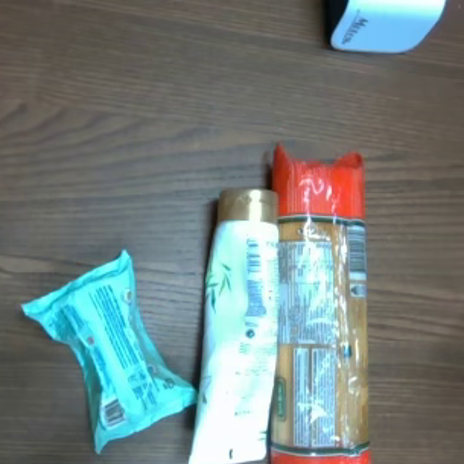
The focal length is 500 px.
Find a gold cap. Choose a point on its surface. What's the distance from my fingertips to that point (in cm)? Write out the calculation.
Where the fingertips would meet: pixel (218, 450), depth: about 9.5 cm
Gold cap: pixel (247, 204), depth: about 37.4 cm
Forward = object depth - fingertip depth = 37.4 - 9.5 = 27.9 cm
Right of the fingertips: about 1.9 cm
Down from the fingertips: about -8.7 cm
Straight-line distance = sqrt(forward^2 + right^2 + down^2) = sqrt(27.9^2 + 1.9^2 + (-8.7)^2) = 29.3 cm
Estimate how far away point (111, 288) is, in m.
0.357
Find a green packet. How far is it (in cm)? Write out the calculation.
Location: (88, 314)
Opposite edges: (74, 280), (150, 424)
Size in the image = sqrt((150 - 74)^2 + (424 - 280)^2) = 163 px
Physical size: about 11.9 cm
Distance from the camera = focal length * physical size / size in the image = 500 * 11.9 / 163 = 36.5 cm
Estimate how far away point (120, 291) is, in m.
0.359
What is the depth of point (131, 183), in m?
0.399
